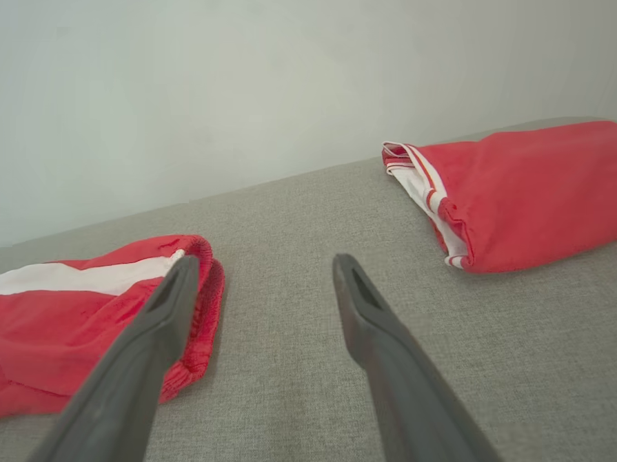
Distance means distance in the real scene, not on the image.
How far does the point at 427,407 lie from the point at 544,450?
0.14 meters

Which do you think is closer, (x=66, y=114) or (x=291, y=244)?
(x=291, y=244)

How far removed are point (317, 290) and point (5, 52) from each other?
62.0cm

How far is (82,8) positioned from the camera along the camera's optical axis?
469mm

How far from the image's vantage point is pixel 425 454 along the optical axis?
5.6 cm

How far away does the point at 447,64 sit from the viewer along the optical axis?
0.53m

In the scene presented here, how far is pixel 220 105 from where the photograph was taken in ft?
1.79

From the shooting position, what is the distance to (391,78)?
53.5cm

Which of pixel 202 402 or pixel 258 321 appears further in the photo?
pixel 258 321

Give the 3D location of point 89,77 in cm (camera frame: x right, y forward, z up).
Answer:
(-34.1, 51.2, 24.1)

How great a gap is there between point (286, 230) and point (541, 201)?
198mm

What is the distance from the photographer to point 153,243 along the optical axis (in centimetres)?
27.0

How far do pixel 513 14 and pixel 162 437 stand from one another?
25.06 inches

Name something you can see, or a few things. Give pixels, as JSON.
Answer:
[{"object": "garment", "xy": [43, 326]}]

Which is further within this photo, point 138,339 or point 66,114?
point 66,114

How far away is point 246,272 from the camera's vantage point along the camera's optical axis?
285mm

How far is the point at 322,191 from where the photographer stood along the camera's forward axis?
0.38 m

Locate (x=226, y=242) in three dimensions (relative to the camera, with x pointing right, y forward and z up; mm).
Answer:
(-81, 331, -11)
